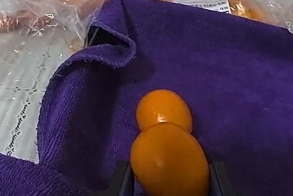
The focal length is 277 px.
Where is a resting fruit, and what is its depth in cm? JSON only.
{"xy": [164, 109], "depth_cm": 15.5}
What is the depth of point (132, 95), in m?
0.20
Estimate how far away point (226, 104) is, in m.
0.20
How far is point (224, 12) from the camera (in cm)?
25.0
